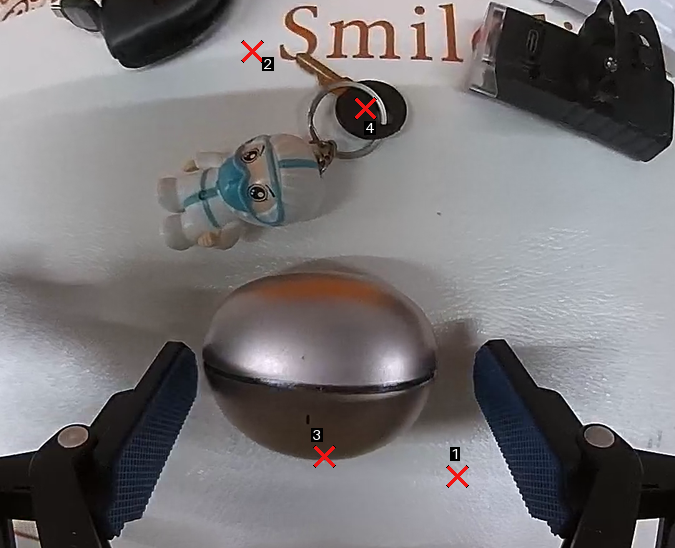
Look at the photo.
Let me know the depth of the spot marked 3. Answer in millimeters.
I'd estimate 111 millimeters.
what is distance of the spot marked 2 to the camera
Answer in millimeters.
Roughly 141 millimeters.
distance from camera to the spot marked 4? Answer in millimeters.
Estimated at 129 millimeters.
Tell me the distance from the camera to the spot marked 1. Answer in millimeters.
Maybe 128 millimeters.
